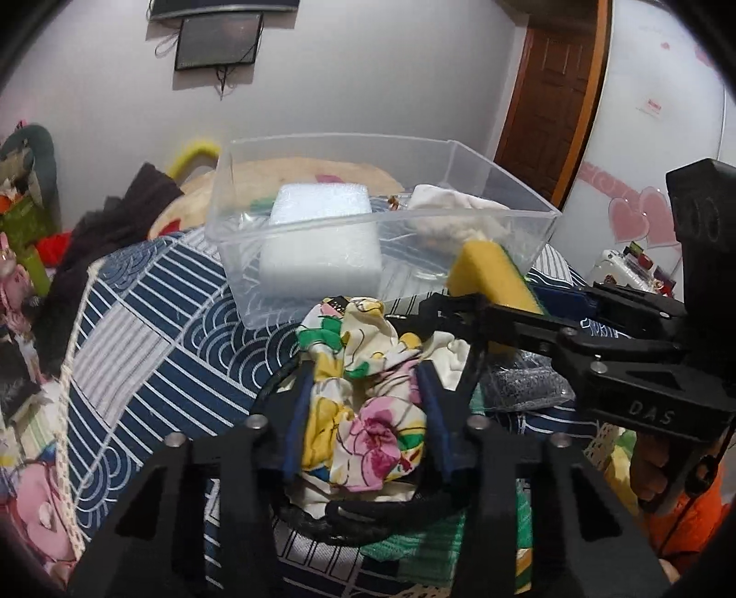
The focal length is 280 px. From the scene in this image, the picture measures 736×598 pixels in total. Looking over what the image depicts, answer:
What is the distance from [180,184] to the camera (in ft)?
3.76

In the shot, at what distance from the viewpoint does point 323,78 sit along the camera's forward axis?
3.735 ft

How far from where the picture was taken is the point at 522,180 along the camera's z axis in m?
1.77

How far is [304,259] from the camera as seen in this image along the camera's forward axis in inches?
5.37

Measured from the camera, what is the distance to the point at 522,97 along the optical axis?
150.5 cm

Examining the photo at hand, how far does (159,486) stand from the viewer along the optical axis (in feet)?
0.16

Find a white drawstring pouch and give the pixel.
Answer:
(455, 203)

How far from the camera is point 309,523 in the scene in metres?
0.08

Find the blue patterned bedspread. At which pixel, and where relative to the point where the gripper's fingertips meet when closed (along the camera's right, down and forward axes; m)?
[152, 322], offset (-0.144, -0.018, 0.017)

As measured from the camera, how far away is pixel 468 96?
1.55 meters

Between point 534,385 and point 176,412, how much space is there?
0.656 ft

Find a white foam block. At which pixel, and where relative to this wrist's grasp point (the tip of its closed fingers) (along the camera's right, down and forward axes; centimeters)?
[317, 230], offset (-2.3, -6.5, -0.5)

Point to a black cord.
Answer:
(368, 520)

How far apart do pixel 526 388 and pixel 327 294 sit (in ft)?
0.42

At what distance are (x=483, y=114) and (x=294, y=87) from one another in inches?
56.47

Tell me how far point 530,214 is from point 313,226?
0.515 feet

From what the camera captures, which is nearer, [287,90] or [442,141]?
[442,141]

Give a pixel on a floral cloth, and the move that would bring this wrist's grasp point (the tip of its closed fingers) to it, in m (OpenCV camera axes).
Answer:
[368,405], offset (0.000, 0.005, -0.032)

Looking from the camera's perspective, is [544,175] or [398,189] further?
[544,175]

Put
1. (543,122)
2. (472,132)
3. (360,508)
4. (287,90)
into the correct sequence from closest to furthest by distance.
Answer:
(360,508) < (287,90) < (543,122) < (472,132)

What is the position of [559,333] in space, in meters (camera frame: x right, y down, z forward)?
(0.079, 0.015, 0.097)

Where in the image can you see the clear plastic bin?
(459, 147)

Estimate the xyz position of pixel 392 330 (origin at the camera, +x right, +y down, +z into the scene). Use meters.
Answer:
(0.011, 0.015, 0.127)
